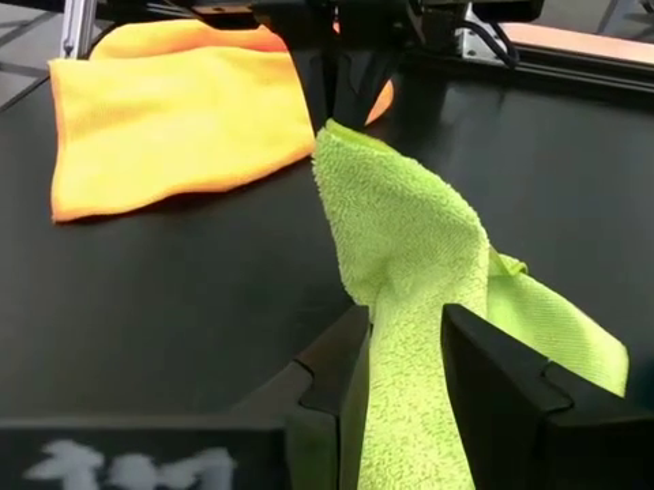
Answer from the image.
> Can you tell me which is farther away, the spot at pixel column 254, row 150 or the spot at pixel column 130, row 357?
It's the spot at pixel column 254, row 150.
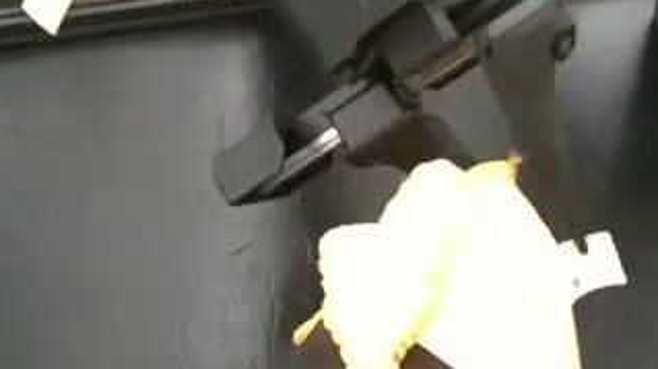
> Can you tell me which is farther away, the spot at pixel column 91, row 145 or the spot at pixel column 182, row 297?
It's the spot at pixel column 91, row 145.
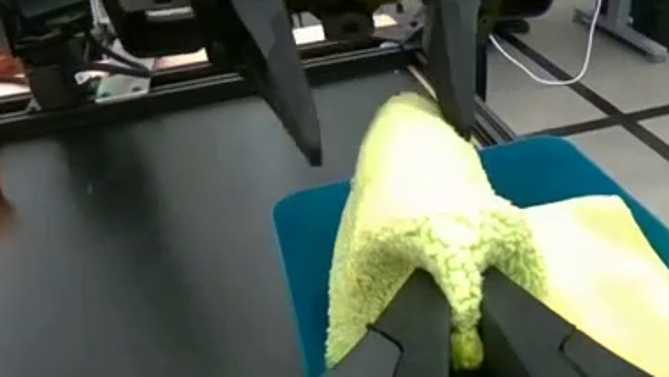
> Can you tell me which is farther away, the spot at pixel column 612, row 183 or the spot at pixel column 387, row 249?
It's the spot at pixel column 612, row 183.
